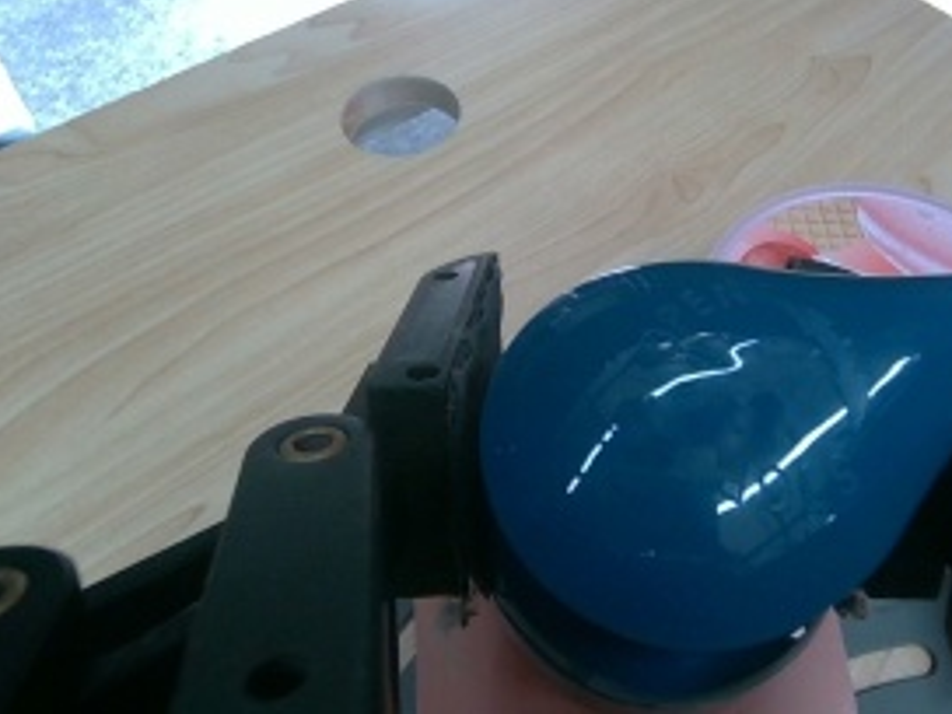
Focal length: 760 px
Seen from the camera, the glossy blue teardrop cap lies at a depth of 73 millimeters.
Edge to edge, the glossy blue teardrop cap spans 46 millimeters.
